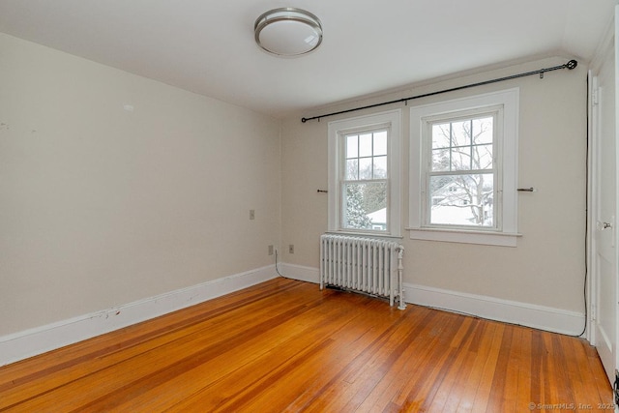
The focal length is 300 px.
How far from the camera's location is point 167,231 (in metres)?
3.20

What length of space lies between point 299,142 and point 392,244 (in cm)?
202

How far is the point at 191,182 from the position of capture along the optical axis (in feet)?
11.2

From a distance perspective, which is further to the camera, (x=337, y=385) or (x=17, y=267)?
(x=17, y=267)

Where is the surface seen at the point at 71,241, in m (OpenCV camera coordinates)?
(-2.02, 0.29, 2.52)

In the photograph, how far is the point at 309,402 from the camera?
174 centimetres

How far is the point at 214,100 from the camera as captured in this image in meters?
3.63

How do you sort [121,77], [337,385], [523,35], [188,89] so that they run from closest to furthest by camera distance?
[337,385]
[523,35]
[121,77]
[188,89]

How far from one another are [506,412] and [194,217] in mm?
3182

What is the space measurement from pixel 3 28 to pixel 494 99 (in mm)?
4042

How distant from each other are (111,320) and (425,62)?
371cm

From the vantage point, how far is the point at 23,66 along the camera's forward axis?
2.28 metres

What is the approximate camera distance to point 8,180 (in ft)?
7.29

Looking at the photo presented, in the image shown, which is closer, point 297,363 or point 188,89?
point 297,363

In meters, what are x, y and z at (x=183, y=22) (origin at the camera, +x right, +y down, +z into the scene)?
(-0.88, -1.28, 2.07)

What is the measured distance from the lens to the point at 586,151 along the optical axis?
2479mm

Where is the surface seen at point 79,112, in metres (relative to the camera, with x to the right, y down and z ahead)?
(-1.98, -0.81, 2.57)

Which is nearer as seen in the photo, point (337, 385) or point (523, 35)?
point (337, 385)

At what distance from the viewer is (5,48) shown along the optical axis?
7.21 feet

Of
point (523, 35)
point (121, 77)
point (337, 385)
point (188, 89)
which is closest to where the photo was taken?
point (337, 385)

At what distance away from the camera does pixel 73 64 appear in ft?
8.29

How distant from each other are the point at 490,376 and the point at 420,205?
1757 mm

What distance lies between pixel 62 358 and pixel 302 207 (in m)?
2.98
